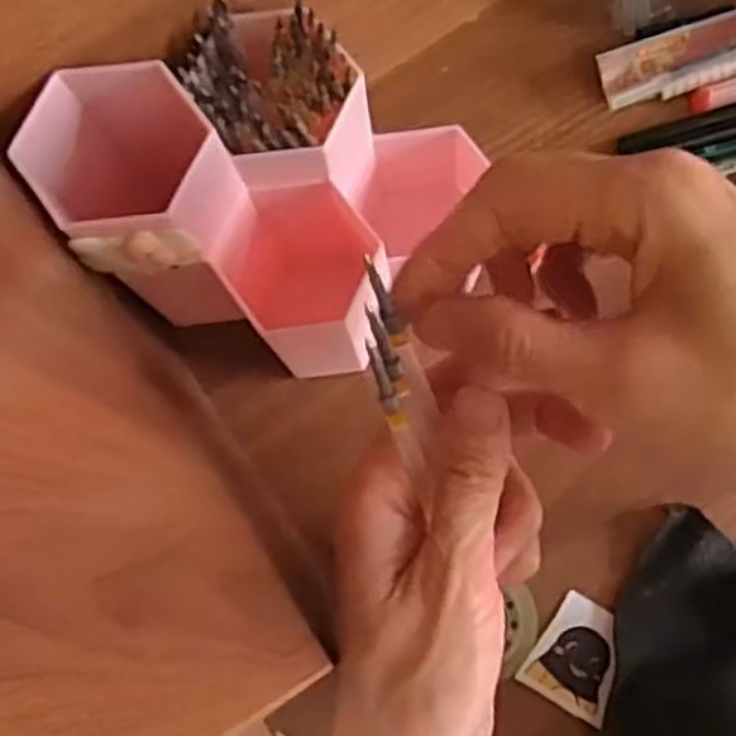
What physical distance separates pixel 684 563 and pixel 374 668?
0.158m

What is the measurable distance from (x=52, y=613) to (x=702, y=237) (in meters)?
0.157

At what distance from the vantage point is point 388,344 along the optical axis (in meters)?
0.251

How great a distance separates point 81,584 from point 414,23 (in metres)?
0.350

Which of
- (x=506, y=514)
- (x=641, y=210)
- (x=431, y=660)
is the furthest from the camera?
(x=506, y=514)

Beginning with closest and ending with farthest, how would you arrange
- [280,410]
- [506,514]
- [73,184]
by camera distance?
[506,514] → [73,184] → [280,410]

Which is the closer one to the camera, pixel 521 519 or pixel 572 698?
pixel 521 519

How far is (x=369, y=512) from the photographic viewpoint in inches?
10.46

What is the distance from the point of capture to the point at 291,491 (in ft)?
1.260

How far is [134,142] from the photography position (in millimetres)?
349

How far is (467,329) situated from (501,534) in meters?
0.077

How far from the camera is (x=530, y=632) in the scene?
1.163 feet

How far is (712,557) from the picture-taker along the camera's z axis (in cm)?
35.0

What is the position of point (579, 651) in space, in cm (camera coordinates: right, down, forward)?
(8.4, 11.2, 36.2)

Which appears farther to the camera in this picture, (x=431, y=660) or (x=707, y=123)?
(x=707, y=123)

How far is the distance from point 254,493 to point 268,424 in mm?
30

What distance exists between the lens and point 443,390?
27.2cm

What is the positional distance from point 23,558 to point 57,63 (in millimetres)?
229

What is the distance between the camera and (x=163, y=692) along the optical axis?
12.7 cm

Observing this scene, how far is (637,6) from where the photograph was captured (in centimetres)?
41.2

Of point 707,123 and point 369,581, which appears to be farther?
point 707,123

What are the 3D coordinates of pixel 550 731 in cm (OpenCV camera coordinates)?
(7.4, 14.7, 37.0)

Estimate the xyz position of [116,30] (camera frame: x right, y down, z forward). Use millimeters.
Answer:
(-80, -108, 306)
